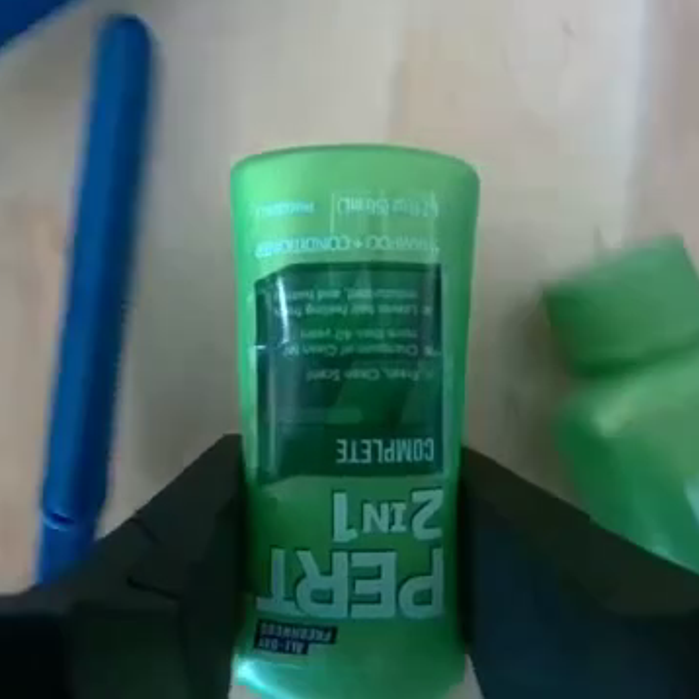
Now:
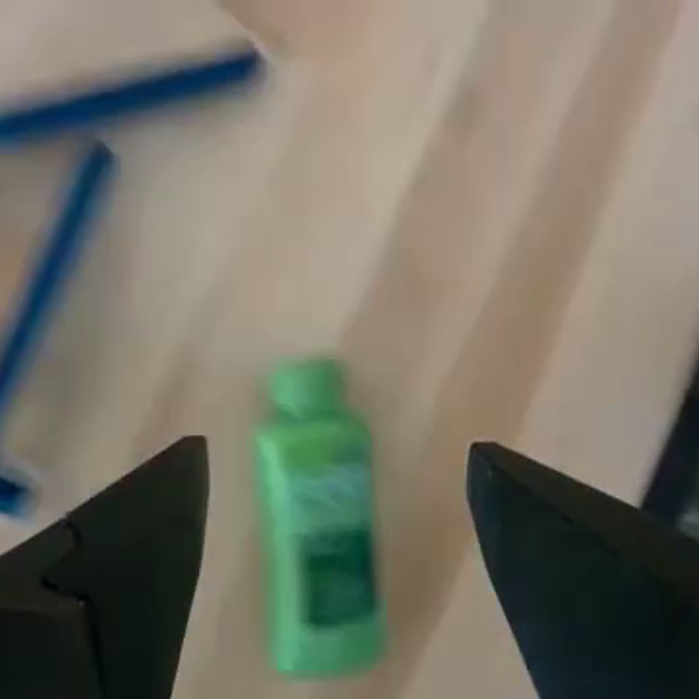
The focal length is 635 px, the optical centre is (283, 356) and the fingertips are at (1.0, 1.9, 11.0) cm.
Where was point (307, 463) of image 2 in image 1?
out of view
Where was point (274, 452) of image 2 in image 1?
[624, 444]
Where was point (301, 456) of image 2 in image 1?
[697, 437]
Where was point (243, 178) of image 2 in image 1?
out of view
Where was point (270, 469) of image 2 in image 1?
[628, 481]
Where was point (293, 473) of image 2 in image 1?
[695, 482]
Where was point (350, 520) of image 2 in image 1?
out of view
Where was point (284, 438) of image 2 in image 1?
[628, 405]
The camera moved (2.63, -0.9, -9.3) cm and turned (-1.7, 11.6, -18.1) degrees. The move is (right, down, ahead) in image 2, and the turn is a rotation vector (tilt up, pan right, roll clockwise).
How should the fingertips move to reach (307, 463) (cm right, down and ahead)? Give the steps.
In image 1: out of view, so can't triangulate
Depth by eye ≈ 19.6 cm
Right of the camera = (x − centre x) × depth ÷ focal length = (307 − 283) × 19.6 ÷ 635 = 0.7 cm
Down from the camera = (y − centre y) × depth ÷ focal length = (463 − 356) × 19.6 ÷ 635 = 3.3 cm
From the fingertips = (right, down, depth) − fingertips = (0.7, 3.3, 19.6) − (1.0, 1.9, 11.0) = (-0.3, 1.4, 8.6) cm
Between the fingers? no
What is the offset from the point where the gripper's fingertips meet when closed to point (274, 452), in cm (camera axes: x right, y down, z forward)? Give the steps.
In image 1: (624, 444)
Lens distortion: small
Corrected for the turn = (624, 444) rotated by (1.7, -11.6, 18.1) degrees = (437, 493)
Parallax in x = 437 − 274 = 163 px
Pixels from centre = 437 − 283 = 154 px
Depth = (focal length × move right − pixels from centre × move ahead) ÷ parallax = (635 × 2.63 − 154 × (-9.3)) ÷ 163 = (1670.05 − (-1432.2)) ÷ 163 = 3102.25 ÷ 163 = 19.0 cm
Right of the camera = (x − centre x) × depth ÷ focal length = (274 − 283) × 19.0 ÷ 635 = -0.3 cm
Down from the camera = (y − centre y) × depth ÷ focal length = (452 − 356) × 19.0 ÷ 635 = 2.9 cm
From the fingertips = (right, down, depth) − fingertips = (-0.3, 2.9, 19.0) − (1.0, 1.9, 11.0) = (-1.3, 1.0, 8.0) cm
Between the fingers? no
